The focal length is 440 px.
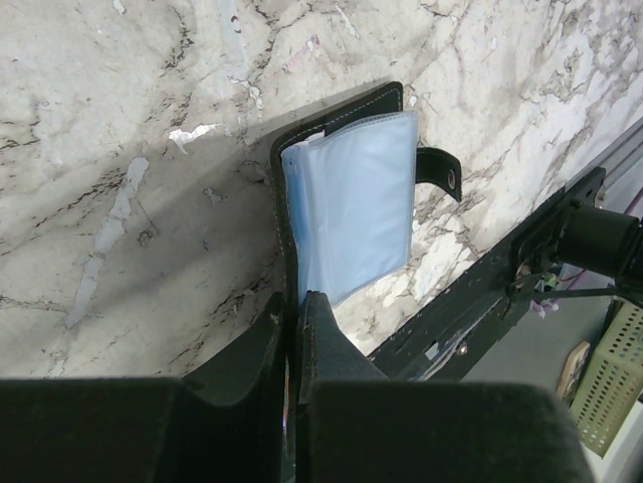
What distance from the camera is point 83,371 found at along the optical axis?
0.516 feet

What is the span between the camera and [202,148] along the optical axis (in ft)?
0.530

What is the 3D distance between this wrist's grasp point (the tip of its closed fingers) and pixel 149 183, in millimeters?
66

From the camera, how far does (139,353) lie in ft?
0.559

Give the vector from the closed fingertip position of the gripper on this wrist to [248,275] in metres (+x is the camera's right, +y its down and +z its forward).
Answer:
(-0.025, -0.005, 0.047)

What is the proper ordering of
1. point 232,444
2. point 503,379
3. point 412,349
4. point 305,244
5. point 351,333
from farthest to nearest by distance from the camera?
point 503,379 → point 412,349 → point 351,333 → point 305,244 → point 232,444

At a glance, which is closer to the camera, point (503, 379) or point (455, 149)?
point (455, 149)

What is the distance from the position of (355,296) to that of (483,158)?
141 mm

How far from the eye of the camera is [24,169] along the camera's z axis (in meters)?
0.126

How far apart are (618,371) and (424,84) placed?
2.393 feet

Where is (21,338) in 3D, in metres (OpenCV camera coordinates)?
(-0.098, 0.032, 0.139)

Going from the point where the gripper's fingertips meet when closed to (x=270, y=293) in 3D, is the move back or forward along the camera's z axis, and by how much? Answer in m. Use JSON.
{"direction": "forward", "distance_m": 0.061}

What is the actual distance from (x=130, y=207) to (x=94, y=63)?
1.82 inches

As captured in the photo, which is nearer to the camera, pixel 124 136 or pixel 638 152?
pixel 124 136

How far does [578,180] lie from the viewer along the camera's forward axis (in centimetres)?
46.4

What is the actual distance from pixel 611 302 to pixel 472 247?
2.046 feet

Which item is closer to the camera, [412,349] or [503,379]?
[412,349]

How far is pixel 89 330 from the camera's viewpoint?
154mm

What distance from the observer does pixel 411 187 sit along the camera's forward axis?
0.225 metres

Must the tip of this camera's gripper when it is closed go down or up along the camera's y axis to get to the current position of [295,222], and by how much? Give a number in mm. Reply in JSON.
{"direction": "up", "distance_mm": 28}

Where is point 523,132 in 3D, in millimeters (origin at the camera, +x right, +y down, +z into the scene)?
(157, -84, 338)

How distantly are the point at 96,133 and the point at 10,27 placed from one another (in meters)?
0.033

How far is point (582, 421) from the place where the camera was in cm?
83.4

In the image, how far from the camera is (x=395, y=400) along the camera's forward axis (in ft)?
0.107

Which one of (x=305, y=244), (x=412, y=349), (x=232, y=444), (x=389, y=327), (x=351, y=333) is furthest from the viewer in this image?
(x=412, y=349)

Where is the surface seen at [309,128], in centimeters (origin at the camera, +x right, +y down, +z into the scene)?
(-0.5, -4.8, 18.5)

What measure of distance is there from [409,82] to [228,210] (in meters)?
0.121
